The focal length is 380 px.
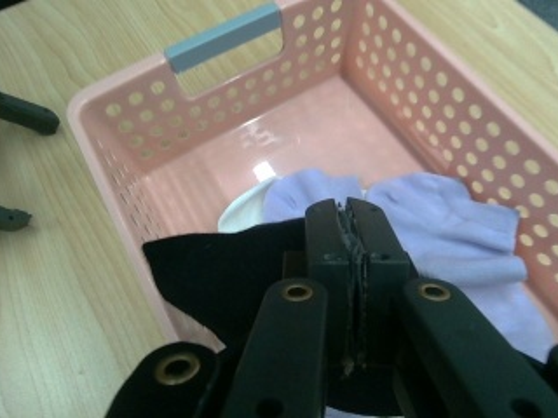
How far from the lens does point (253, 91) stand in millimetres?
288

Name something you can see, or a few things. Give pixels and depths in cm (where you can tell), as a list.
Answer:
- black cloth (218, 269)
- lavender cloth (436, 216): 24.6 cm
- pink perforated basket (497, 148): 21.3 cm
- grey handle (224, 35): 24.2 cm

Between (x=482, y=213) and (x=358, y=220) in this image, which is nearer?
(x=358, y=220)

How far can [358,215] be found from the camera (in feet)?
0.333

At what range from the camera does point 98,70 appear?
350 millimetres

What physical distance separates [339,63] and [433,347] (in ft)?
0.955

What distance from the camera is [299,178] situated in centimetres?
27.1

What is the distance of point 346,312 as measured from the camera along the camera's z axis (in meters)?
0.079

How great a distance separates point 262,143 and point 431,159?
129mm

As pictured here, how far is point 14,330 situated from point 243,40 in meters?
0.244

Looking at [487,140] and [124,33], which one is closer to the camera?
[487,140]

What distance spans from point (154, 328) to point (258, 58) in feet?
0.787

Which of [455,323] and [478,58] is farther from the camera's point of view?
[478,58]

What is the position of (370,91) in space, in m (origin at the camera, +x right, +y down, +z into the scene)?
(0.074, -0.095, 0.299)

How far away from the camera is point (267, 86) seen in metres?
0.291

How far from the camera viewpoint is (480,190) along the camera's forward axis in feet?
0.792

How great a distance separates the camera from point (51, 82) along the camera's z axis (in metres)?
0.349

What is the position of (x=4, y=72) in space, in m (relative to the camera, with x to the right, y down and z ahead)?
(-0.247, -0.124, 0.360)
